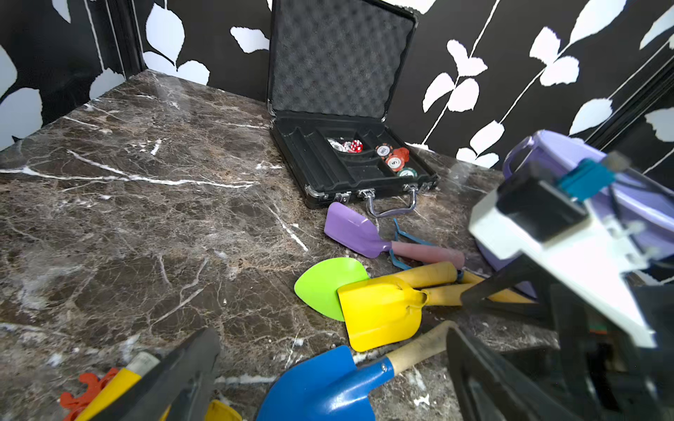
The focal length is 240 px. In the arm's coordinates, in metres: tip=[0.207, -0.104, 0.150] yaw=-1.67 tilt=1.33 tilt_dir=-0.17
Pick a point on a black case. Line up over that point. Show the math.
Black case: pixel (317, 189)
Where the gripper would land: (277, 412)
Offset right in the image ≈ 0.014 m
Offset up in the image ≈ 0.226 m
Image right, in the arm's axes = (cos(yaw), sin(yaw)) = (cos(-1.67), sin(-1.67)) = (-0.099, -0.995)
Image up, in the arm's axes = (-sin(yaw), cos(yaw)) = (0.995, -0.099)
Move = offset right × image right + offset up × image up = 0.014 × (-0.099, -0.995) + 0.226 × (0.995, -0.099) = (0.223, -0.036) m
Goal = tip + move = (0.207, -0.104) + (0.223, -0.036) = (0.430, -0.140) m
Distance to move = √(0.223² + (-0.036)²) = 0.226 m
Lined up already (within 0.02 m)? 0.226 ≥ 0.02, so no
